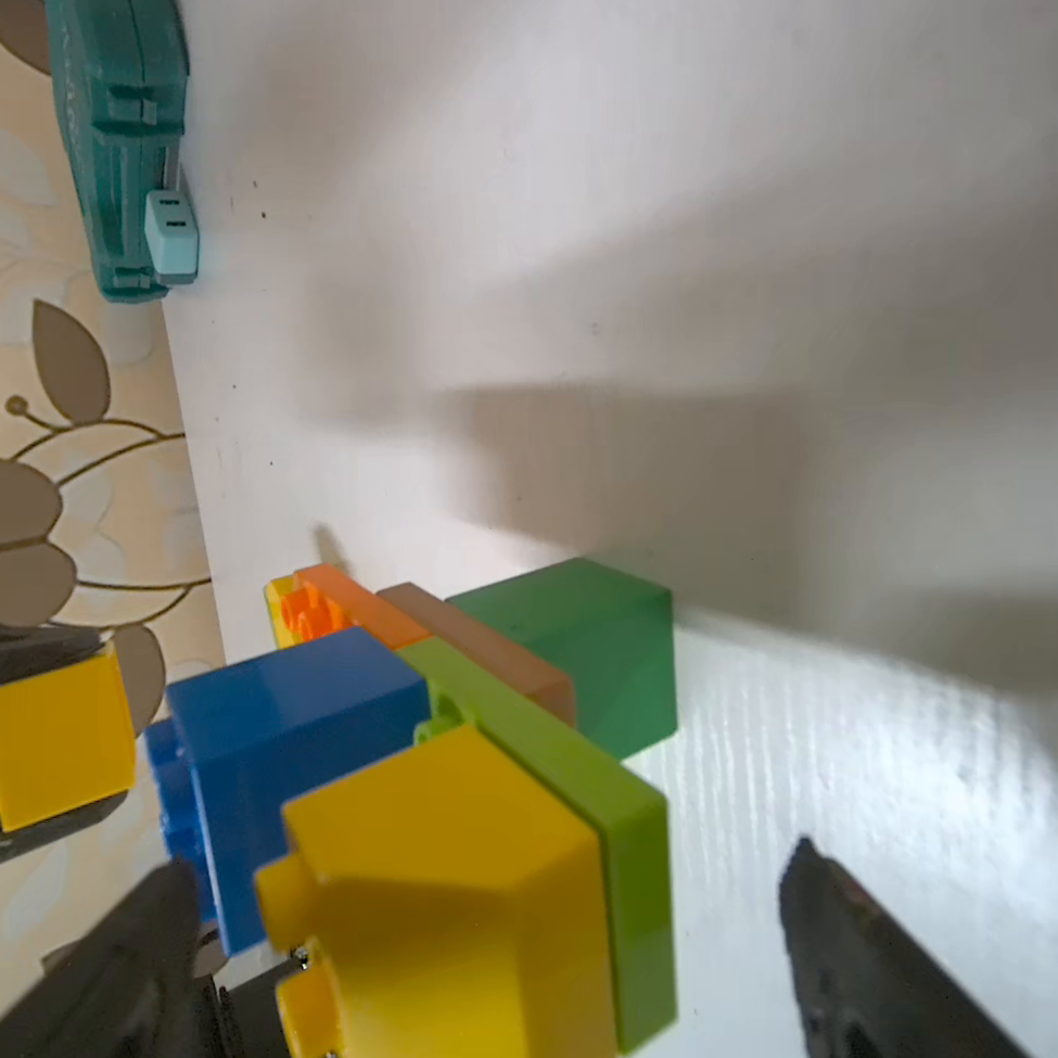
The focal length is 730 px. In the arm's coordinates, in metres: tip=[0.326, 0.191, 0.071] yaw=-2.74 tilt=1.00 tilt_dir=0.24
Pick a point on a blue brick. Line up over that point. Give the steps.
Blue brick: pixel (306, 712)
Going straight down, the gripper lands at: (802, 733)
Gap right in the picture ≈ -0.033 m
Gap up in the picture ≈ 0.013 m
Picture right, in the arm's axes = (cos(yaw), sin(yaw)) = (cos(-2.74), sin(-2.74)) = (-0.920, -0.391)
Picture up, in the arm's axes = (-sin(yaw), cos(yaw)) = (0.391, -0.920)
Move = gap right · picture right + gap up · picture up = -0.033 · (-0.920, -0.391) + 0.013 · (0.391, -0.920) = (0.035, 0.001) m
New position = tip + move = (0.326, 0.191) + (0.035, 0.001) = (0.361, 0.192) m
Length of the move = √(0.035² + 0.001²) = 0.035 m
Already lined up (within 0.02 m)? 0.035 ≥ 0.02, so no
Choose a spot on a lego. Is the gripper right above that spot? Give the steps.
Lego: pixel (436, 889)
Going straight down, the gripper lands at: (802, 733)
Gap right in the picture ≈ 0.010 m (measured in the arm's xy plane; from this camera angle, the point appears left of the landing spot)
Gap up in the picture ≈ 0.018 m (measured in the arm's xy plane; from this camera angle, the point appears below the landing spot)
Picture right, in the arm's axes = (cos(yaw), sin(yaw)) = (cos(-2.74), sin(-2.74)) = (-0.920, -0.391)
Picture up, in the arm's axes = (-sin(yaw), cos(yaw)) = (0.391, -0.920)
Move = gap right · picture right + gap up · picture up = 0.010 · (-0.920, -0.391) + 0.018 · (0.391, -0.920) = (-0.002, -0.020) m
New position = tip + move = (0.326, 0.191) + (-0.002, -0.020) = (0.324, 0.171) m
Length of the move = √((-0.002)² + (-0.020)²) = 0.02010 m
Lined up (within 0.02 m)? 0.02010 ≥ 0.02, so no
